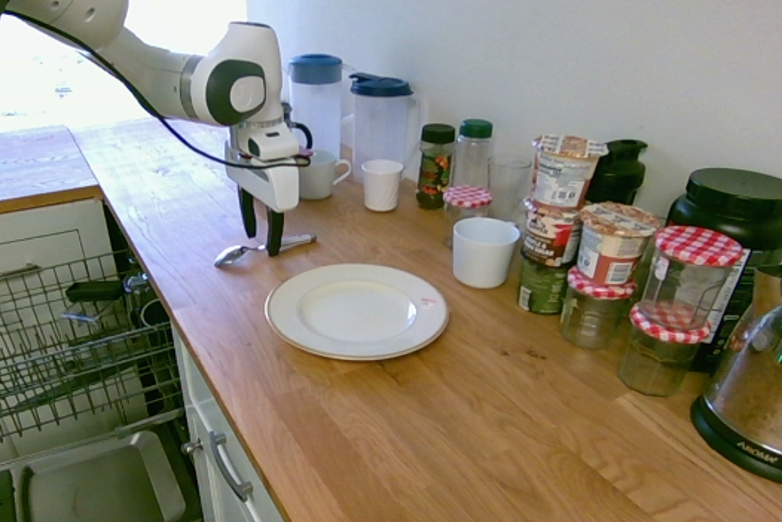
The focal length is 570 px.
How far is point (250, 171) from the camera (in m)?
0.920
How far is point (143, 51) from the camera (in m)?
0.770
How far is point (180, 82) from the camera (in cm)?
76.2
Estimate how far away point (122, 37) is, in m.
0.729
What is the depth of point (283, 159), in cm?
85.7
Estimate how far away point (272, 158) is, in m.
0.839
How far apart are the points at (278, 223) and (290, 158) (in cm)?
11.3
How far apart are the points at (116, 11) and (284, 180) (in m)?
0.328
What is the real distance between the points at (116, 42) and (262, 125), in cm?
22.2
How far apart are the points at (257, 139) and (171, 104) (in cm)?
12.8
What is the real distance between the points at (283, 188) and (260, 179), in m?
0.055
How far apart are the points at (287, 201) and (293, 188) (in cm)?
2.2
